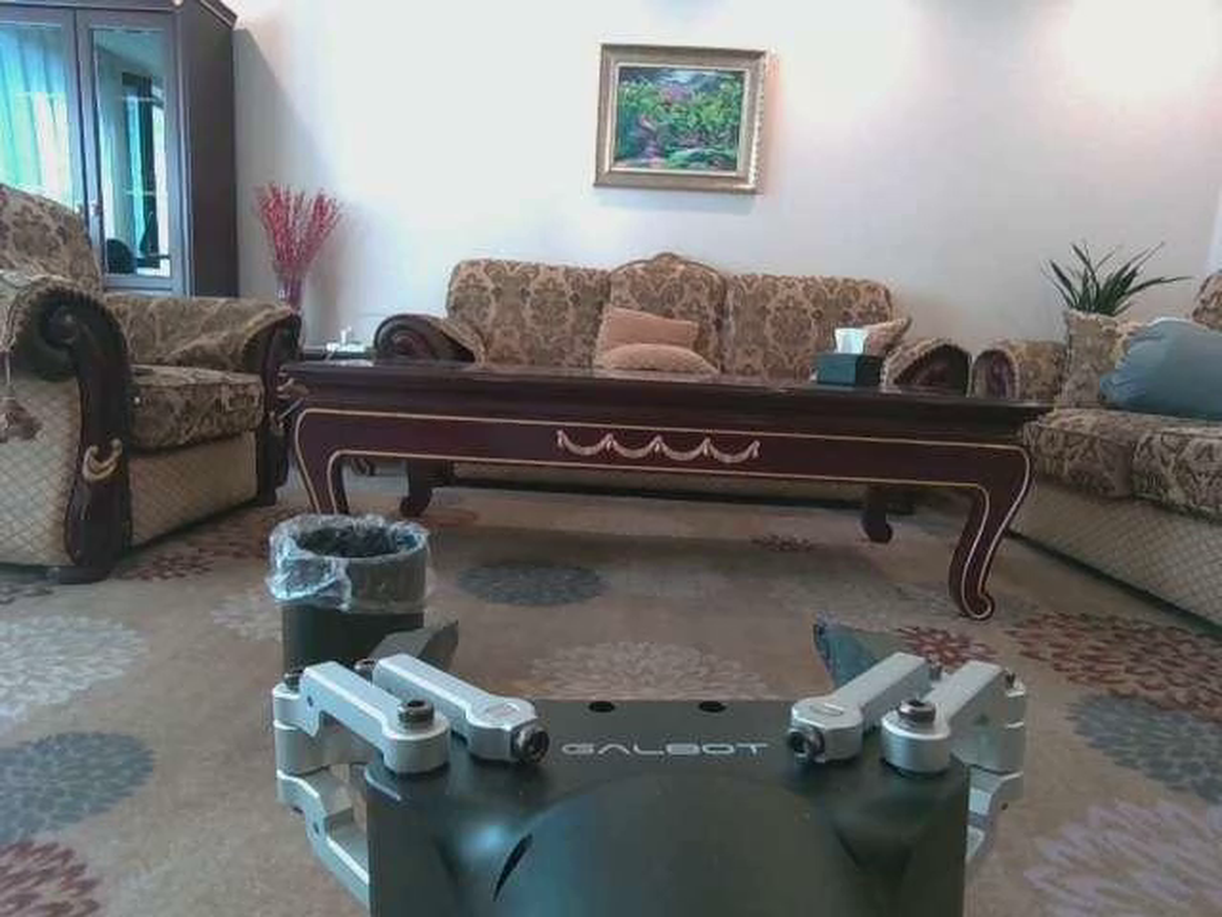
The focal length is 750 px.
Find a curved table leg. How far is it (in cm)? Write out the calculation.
Location: (999, 495)
Endpoints: (964, 614), (1010, 450)
Apparent size = √((1010 − 964)² + (614 − 450)²) = 170 px
True size ≈ 39.3 cm
Distance from the camera = focal length × true size ÷ apparent size = 750 × 39.3 ÷ 170 = 173.4 cm
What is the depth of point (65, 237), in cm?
234.1
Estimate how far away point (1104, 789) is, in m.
1.046
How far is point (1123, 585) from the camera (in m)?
2.052
